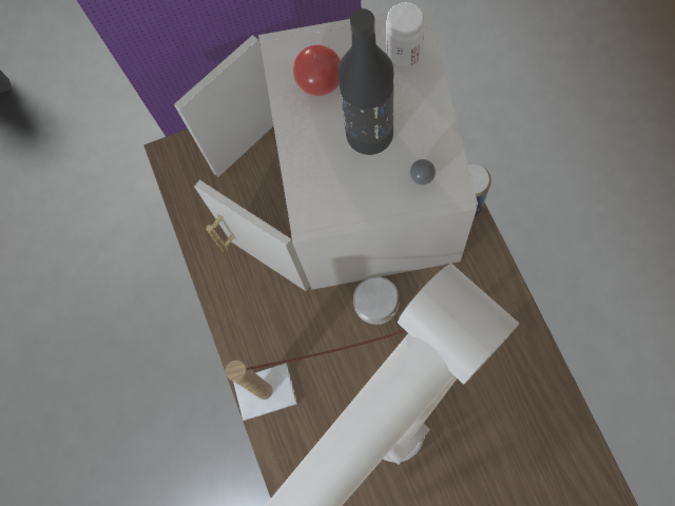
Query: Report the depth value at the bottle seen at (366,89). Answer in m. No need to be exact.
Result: 1.0
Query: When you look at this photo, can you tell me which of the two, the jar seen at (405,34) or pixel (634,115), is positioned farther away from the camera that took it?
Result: pixel (634,115)
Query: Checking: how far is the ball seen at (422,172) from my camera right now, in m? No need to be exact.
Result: 1.1
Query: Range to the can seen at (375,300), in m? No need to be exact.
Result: 1.3
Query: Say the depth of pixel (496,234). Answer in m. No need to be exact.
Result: 1.4
